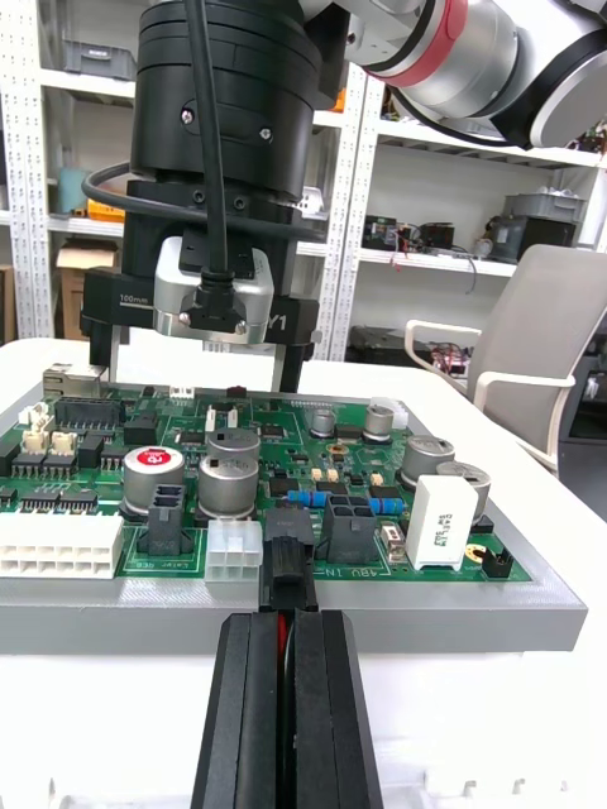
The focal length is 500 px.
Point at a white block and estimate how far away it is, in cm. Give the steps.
Location: (443, 517)
Edges: (431, 568), (451, 475)
Apparent span = √((451 − 431)² + (568 − 475)²) = 95 px
Physical span ≈ 3.0 cm
Depth = focal length × physical span / apparent span = 500 × 3.0 / 95 = 15.8 cm
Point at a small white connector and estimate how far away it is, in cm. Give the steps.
Location: (234, 554)
Edges: (233, 520), (233, 580)
Apparent span = 580 − 520 = 60 px
Physical span ≈ 1.7 cm
Depth = focal length × physical span / apparent span = 500 × 1.7 / 60 = 14.2 cm
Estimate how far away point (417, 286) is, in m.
2.662
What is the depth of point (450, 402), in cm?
75.0
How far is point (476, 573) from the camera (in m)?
0.153
